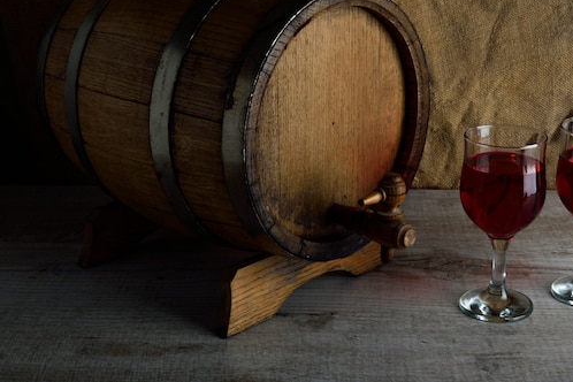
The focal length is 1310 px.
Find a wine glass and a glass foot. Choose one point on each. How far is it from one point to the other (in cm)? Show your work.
Wine glass: at (501, 205), depth ≈ 108.1 cm
Glass foot: at (495, 306), depth ≈ 114.0 cm
Difference in the image plane ≈ 9.1 cm
Depth difference = 114.0 - 108.1 = 5.9 cm
Distance = √(difference in the image plane² + depth difference²) = √(9.1² + 5.9²) = 10.8 cm
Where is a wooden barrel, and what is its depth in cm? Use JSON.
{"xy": [236, 98], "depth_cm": 102.9}
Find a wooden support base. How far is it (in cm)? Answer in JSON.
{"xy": [242, 281], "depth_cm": 110.9}
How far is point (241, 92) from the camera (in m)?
1.028
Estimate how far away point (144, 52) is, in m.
1.087
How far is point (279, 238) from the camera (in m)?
1.079
